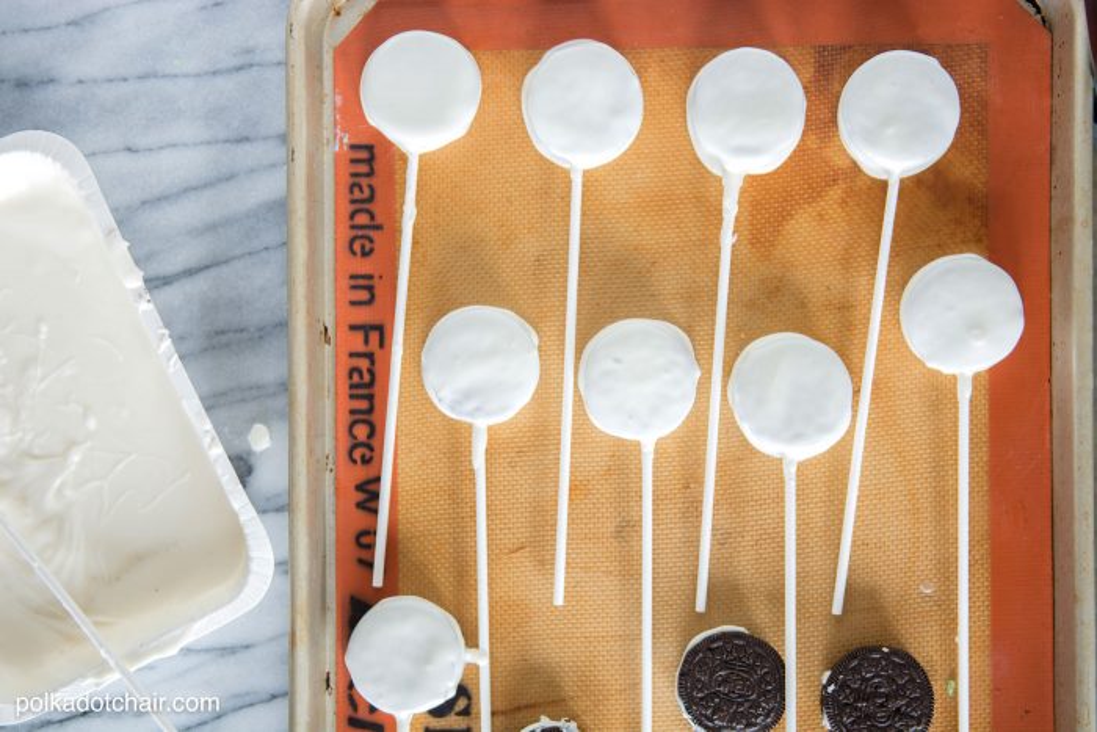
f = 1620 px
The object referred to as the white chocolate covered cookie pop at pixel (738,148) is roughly 23.0 cm long.
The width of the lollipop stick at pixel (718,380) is 0.4 cm.
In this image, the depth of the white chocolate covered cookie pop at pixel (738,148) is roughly 66.1 cm.
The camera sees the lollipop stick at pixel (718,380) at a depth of 68.0 cm.
